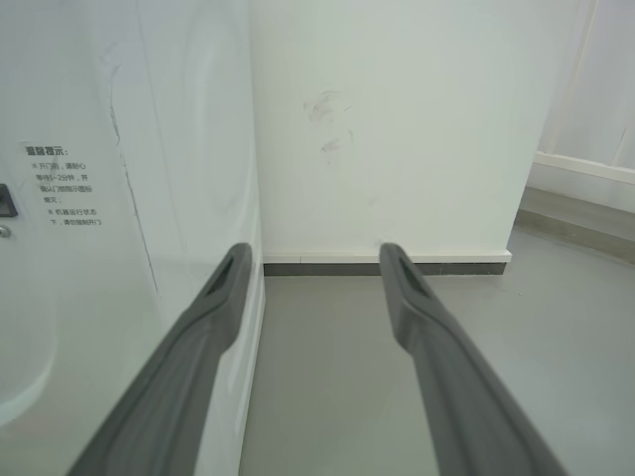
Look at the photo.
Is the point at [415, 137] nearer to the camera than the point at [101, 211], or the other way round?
The point at [101, 211].
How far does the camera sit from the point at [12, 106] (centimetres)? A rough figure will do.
15cm.
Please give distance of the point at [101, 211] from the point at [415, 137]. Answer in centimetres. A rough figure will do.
They're about 73cm apart.
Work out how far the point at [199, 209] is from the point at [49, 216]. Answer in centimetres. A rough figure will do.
~14cm
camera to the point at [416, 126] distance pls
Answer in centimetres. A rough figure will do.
Roughly 77cm.
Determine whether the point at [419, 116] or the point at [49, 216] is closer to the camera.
I'd say the point at [49, 216].
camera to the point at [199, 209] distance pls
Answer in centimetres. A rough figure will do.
It's roughly 31cm from the lens.
